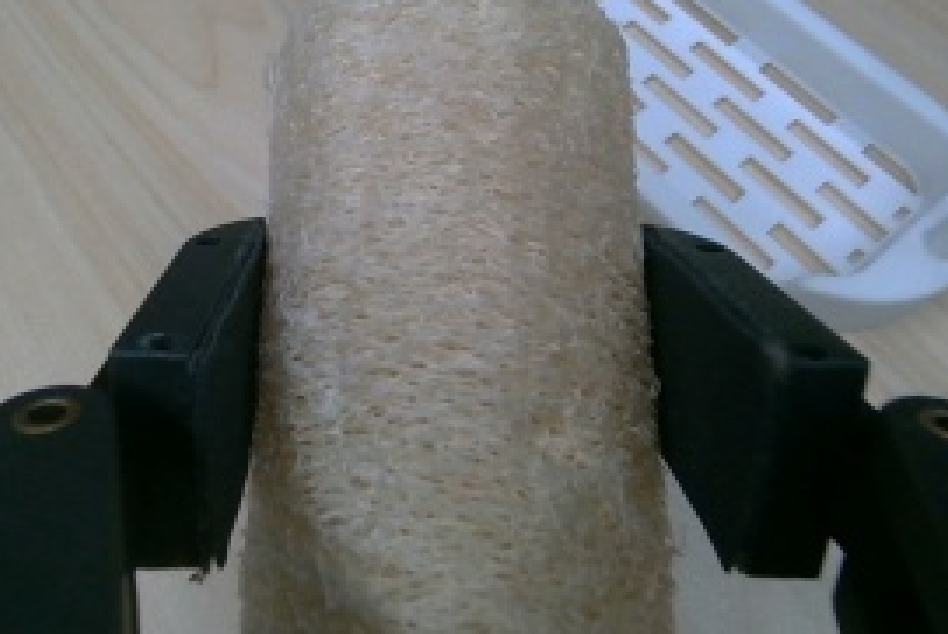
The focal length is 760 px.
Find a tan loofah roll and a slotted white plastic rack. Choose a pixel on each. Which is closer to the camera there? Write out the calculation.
Tan loofah roll: pixel (460, 516), depth ≈ 6.3 cm
Slotted white plastic rack: pixel (802, 159), depth ≈ 18.4 cm
Comparison: 6.3 < 18.4
Closer: tan loofah roll
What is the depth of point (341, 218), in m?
0.074
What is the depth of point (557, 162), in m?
0.074
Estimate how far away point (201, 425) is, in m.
0.067
